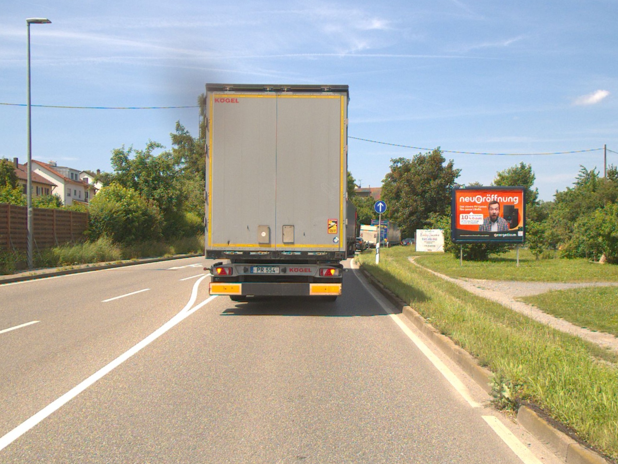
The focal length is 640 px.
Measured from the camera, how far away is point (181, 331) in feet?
32.1

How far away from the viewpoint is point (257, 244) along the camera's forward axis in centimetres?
1132

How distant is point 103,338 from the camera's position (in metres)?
9.08

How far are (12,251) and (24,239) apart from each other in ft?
4.24

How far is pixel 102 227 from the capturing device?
94.3ft

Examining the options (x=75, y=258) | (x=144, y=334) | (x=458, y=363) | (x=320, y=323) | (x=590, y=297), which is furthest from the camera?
(x=75, y=258)

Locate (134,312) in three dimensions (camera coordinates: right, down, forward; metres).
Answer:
(-3.27, 1.42, 11.97)

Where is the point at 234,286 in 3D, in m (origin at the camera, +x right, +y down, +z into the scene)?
(-1.32, 0.92, 11.44)

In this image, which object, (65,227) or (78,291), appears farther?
(65,227)

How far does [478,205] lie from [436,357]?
26873 millimetres

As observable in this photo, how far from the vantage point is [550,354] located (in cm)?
642

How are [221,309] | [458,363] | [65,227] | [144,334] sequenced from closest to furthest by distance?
[458,363]
[144,334]
[221,309]
[65,227]

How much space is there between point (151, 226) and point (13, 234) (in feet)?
43.1

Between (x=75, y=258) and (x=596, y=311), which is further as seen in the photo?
(x=75, y=258)

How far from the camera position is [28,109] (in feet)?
70.9

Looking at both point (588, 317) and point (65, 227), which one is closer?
point (588, 317)

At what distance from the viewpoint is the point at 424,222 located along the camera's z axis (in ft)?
188

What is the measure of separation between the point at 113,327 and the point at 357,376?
485 centimetres

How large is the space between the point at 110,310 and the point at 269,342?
14.9ft

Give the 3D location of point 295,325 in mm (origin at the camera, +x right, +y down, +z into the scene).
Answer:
(-223, 1457, 10422)

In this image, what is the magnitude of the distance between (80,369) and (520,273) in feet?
82.8

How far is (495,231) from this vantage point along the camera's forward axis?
33.5m

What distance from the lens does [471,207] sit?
110 feet
